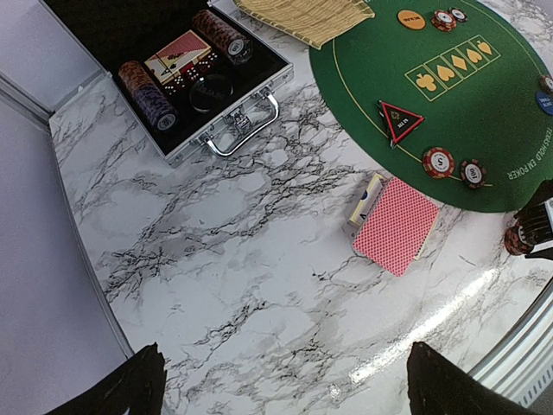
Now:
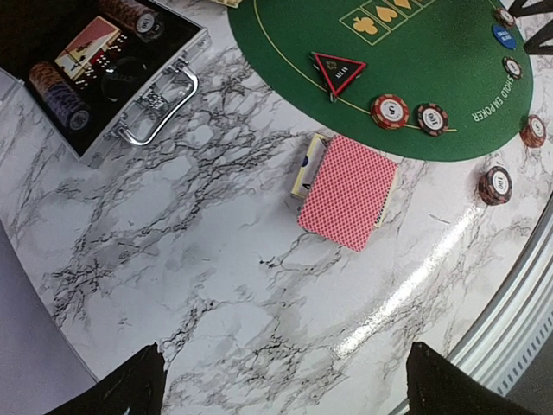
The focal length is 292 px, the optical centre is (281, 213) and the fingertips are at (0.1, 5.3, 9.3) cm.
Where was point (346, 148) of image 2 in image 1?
[400, 189]
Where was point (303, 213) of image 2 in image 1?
[358, 238]
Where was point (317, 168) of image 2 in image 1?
[374, 202]
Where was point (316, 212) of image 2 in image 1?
[369, 238]
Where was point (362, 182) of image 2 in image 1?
[409, 220]
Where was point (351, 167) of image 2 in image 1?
[402, 206]
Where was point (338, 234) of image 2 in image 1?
[384, 260]
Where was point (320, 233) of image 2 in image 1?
[370, 256]
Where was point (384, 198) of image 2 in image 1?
[424, 235]
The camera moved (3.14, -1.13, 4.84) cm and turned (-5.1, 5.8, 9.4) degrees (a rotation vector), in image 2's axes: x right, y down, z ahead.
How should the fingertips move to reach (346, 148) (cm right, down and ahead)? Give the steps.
Same point in image 1: (400, 189)
Lens distortion: too large to triangulate
Depth by eye ≈ 25.6 cm
Right of the camera ≈ 5.9 cm
Down from the camera ≈ -5.9 cm
From the fingertips = (right, down, depth) − fingertips = (5.9, -5.9, 25.6) − (0.1, 5.3, 9.3) = (5.8, -11.2, 16.3) cm
If I closed now, would that point be between the fingertips? no
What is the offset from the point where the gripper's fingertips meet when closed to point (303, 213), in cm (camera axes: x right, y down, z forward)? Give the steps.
Same point in image 1: (358, 238)
Lens distortion: too large to triangulate
Depth by eye ≈ 24.9 cm
Right of the camera = (x − centre x) × depth / focal length = (303 − 281) × 24.9 / 292 = 1.9 cm
Down from the camera = (y − centre y) × depth / focal length = (213 − 213) × 24.9 / 292 = 0.0 cm
From the fingertips = (right, down, depth) − fingertips = (1.9, 0.0, 24.9) − (0.1, 5.3, 9.3) = (1.8, -5.3, 15.6) cm
If I closed now, would that point be between the fingertips? no
